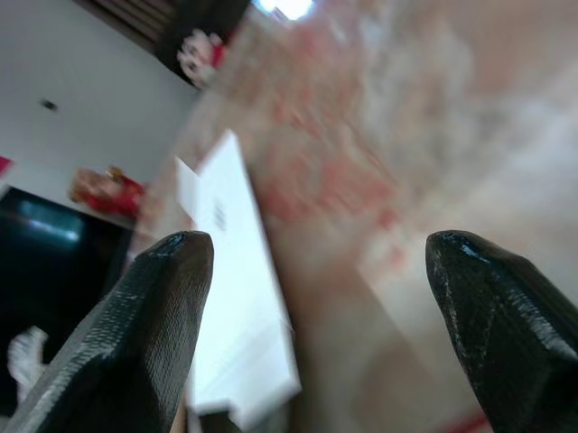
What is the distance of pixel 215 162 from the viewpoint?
0.34 meters

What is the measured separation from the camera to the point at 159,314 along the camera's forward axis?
0.06m

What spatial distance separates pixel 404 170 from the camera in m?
0.17

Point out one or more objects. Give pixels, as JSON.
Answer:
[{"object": "white box", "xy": [231, 289]}]

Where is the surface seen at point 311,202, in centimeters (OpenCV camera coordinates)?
(1.3, -1.0, 23.4)

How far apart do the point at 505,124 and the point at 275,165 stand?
196mm

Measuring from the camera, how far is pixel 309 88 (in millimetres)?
321

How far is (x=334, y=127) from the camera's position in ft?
0.82

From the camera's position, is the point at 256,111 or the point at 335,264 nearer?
the point at 335,264

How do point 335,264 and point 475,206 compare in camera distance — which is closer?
point 475,206

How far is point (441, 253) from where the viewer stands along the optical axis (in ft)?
0.30

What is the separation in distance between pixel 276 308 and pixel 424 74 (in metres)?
0.14

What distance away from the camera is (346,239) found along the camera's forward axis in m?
0.19

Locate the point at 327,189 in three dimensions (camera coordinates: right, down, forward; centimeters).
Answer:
(2.2, -1.7, 22.4)

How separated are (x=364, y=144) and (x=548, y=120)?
3.88 inches

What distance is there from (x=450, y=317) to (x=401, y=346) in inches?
1.97

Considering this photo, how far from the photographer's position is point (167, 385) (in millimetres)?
68

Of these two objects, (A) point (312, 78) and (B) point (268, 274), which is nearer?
(B) point (268, 274)
